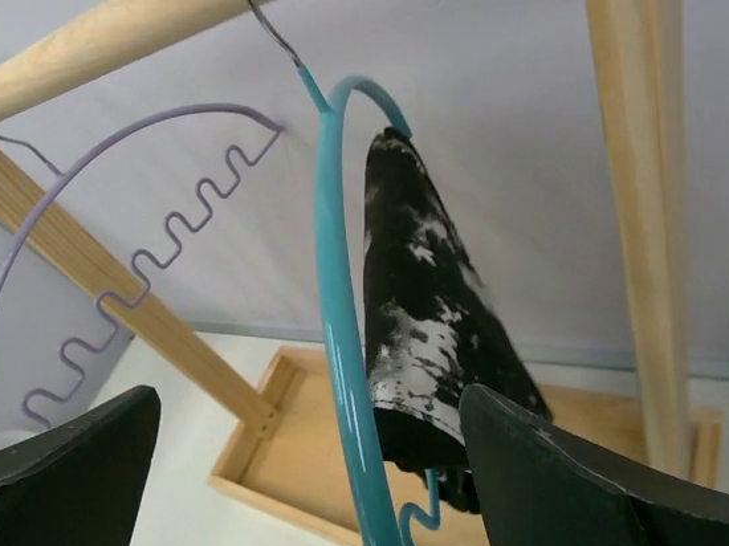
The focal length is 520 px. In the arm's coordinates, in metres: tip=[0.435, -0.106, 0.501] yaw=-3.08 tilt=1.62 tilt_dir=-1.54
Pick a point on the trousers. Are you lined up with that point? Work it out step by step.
Trousers: pixel (428, 305)
Going straight down, the gripper lands at: (324, 410)
Gap right in the picture ≈ 0.025 m
Gap up in the picture ≈ 0.088 m
Picture right, in the arm's axes = (cos(yaw), sin(yaw)) = (cos(-3.08), sin(-3.08)) = (-0.998, -0.062)
Picture up, in the arm's axes = (-sin(yaw), cos(yaw)) = (0.062, -0.998)
Move = gap right · picture right + gap up · picture up = 0.025 · (-0.998, -0.062) + 0.088 · (0.062, -0.998) = (-0.019, -0.089) m
Target = tip + move = (0.435, -0.106) + (-0.019, -0.089) = (0.416, -0.195) m
Length of the move = √((-0.019)² + (-0.089)²) = 0.091 m
Lined up (within 0.02 m)? 0.091 ≥ 0.02, so no
